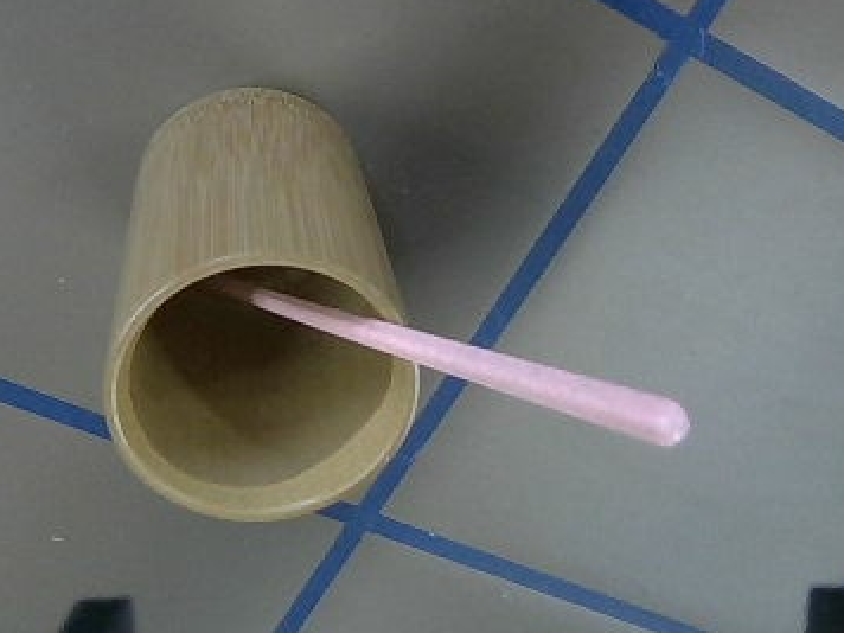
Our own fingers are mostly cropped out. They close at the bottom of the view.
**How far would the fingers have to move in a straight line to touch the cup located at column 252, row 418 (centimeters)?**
18.2 cm

